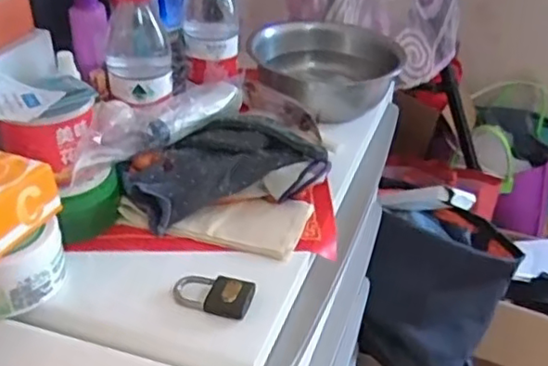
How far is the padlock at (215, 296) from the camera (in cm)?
54.1
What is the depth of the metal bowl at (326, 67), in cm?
84.2
